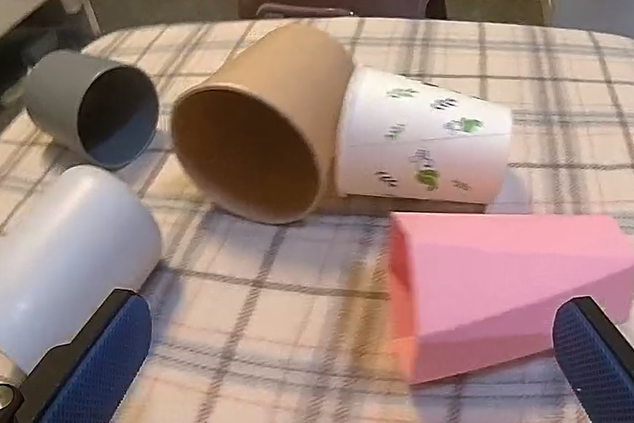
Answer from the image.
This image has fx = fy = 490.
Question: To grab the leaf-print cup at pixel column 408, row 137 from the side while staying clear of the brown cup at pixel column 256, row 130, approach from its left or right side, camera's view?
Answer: Right

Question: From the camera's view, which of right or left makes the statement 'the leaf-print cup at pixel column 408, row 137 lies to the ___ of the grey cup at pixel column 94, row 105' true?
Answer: Right

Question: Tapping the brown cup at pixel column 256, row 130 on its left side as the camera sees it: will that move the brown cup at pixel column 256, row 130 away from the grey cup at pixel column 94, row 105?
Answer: Yes

